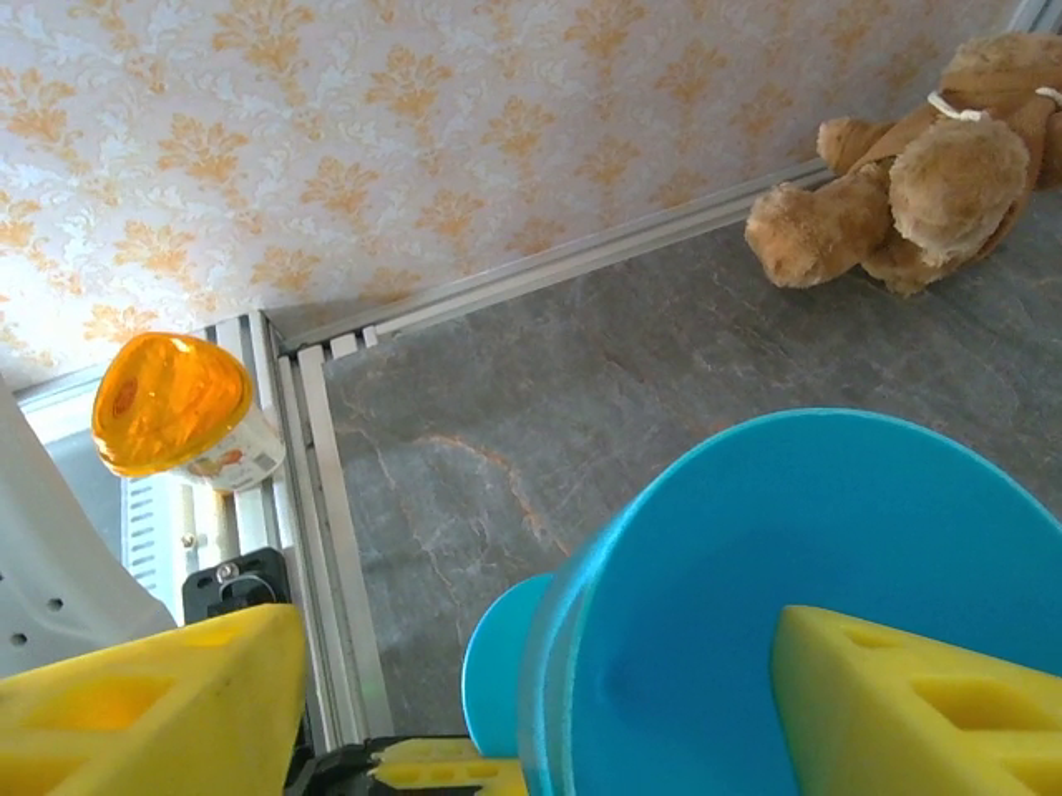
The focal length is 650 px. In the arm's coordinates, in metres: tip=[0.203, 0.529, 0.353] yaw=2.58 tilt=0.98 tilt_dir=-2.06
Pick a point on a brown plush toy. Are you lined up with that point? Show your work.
Brown plush toy: pixel (938, 183)
Where the gripper would land, going straight down: (604, 729)
Offset right in the picture ≈ 0.197 m
Offset up in the picture ≈ 0.252 m
Picture right, in the arm's axes = (cos(yaw), sin(yaw)) = (cos(2.58), sin(2.58)) = (-0.846, 0.533)
Picture up, in the arm's axes = (-sin(yaw), cos(yaw)) = (-0.533, -0.846)
Move = offset right × picture right + offset up × picture up = 0.197 × (-0.846, 0.533) + 0.252 × (-0.533, -0.846) = (-0.301, -0.108) m
Target = tip + move = (0.203, 0.529) + (-0.301, -0.108) = (-0.098, 0.421) m
Distance to move = √((-0.301)² + (-0.108)²) = 0.320 m
Lined up (within 0.02 m)? 0.320 ≥ 0.02, so no
